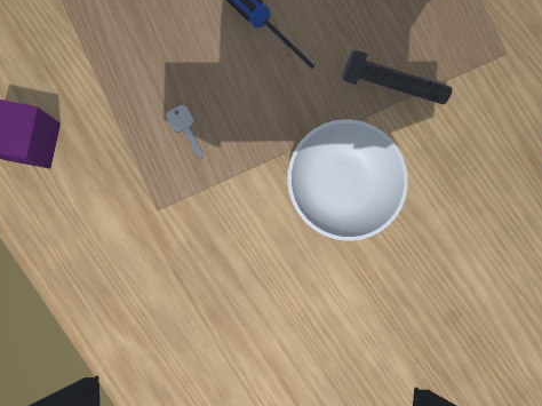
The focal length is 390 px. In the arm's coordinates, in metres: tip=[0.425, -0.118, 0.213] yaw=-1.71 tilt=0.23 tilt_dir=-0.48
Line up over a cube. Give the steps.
Cube: pixel (16, 133)
Going straight down, the gripper lands at: (235, 291)
Offset right in the image ≈ -0.166 m
Offset up in the image ≈ 0.117 m
Image right, in the arm's axes = (cos(yaw), sin(yaw)) = (cos(-1.71), sin(-1.71)) = (-0.139, -0.990)
Image up, in the arm's axes = (-sin(yaw), cos(yaw)) = (0.990, -0.139)
Move = offset right × image right + offset up × image up = -0.166 × (-0.139, -0.990) + 0.117 × (0.990, -0.139) = (0.139, 0.148) m
New position = tip + move = (0.425, -0.118) + (0.139, 0.148) = (0.564, 0.030) m
Distance to move = √(0.139² + 0.148²) = 0.203 m
Already lined up (within 0.02 m)? 0.203 ≥ 0.02, so no
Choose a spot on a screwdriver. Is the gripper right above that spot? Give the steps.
Screwdriver: pixel (254, 10)
Going straight down, the gripper lands at: (235, 291)
Offset right in the image ≈ 0.008 m
Offset up in the image ≈ 0.232 m
Image right, in the arm's axes = (cos(yaw), sin(yaw)) = (cos(-1.71), sin(-1.71)) = (-0.139, -0.990)
Image up, in the arm's axes = (-sin(yaw), cos(yaw)) = (0.990, -0.139)
Move = offset right × image right + offset up × image up = 0.008 × (-0.139, -0.990) + 0.232 × (0.990, -0.139) = (0.229, -0.040) m
New position = tip + move = (0.425, -0.118) + (0.229, -0.040) = (0.654, -0.158) m
Distance to move = √(0.229² + (-0.040)²) = 0.232 m
Lined up (within 0.02 m)? 0.232 ≥ 0.02, so no
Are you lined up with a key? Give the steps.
Key: pixel (183, 126)
Going straight down, the gripper lands at: (235, 291)
Offset right in the image ≈ -0.049 m
Offset up in the image ≈ 0.138 m
Image right, in the arm's axes = (cos(yaw), sin(yaw)) = (cos(-1.71), sin(-1.71)) = (-0.139, -0.990)
Image up, in the arm's axes = (-sin(yaw), cos(yaw)) = (0.990, -0.139)
Move = offset right × image right + offset up × image up = -0.049 × (-0.139, -0.990) + 0.138 × (0.990, -0.139) = (0.143, 0.029) m
New position = tip + move = (0.425, -0.118) + (0.143, 0.029) = (0.568, -0.089) m
Distance to move = √(0.143² + 0.029²) = 0.146 m
Lined up (within 0.02 m)? 0.146 ≥ 0.02, so no
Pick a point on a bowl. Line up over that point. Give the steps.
Bowl: pixel (348, 180)
Going straight down, the gripper lands at: (235, 291)
Offset right in the image ≈ 0.093 m
Offset up in the image ≈ 0.097 m
Image right, in the arm's axes = (cos(yaw), sin(yaw)) = (cos(-1.71), sin(-1.71)) = (-0.139, -0.990)
Image up, in the arm's axes = (-sin(yaw), cos(yaw)) = (0.990, -0.139)
Move = offset right × image right + offset up × image up = 0.093 × (-0.139, -0.990) + 0.097 × (0.990, -0.139) = (0.083, -0.106) m
New position = tip + move = (0.425, -0.118) + (0.083, -0.106) = (0.508, -0.224) m
Distance to move = √(0.083² + (-0.106)²) = 0.135 m
Already lined up (within 0.02 m)? 0.135 ≥ 0.02, so no
